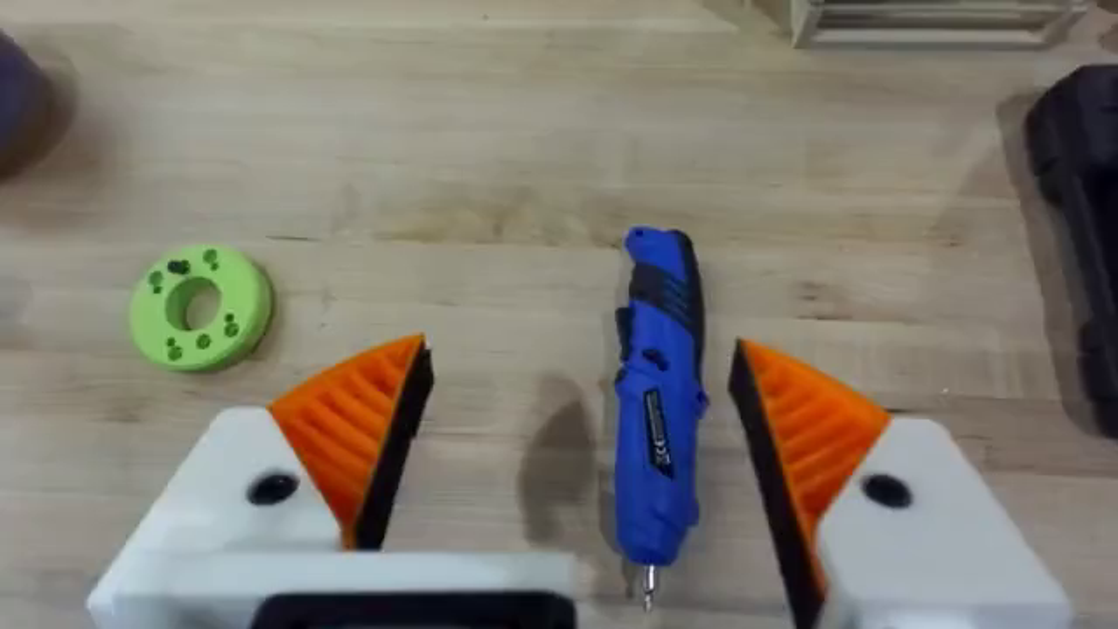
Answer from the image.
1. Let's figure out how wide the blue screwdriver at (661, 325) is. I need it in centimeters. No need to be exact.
About 5 centimeters
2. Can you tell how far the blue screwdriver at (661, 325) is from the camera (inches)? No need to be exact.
About 15 inches
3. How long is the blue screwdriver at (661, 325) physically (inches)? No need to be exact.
About 8 inches
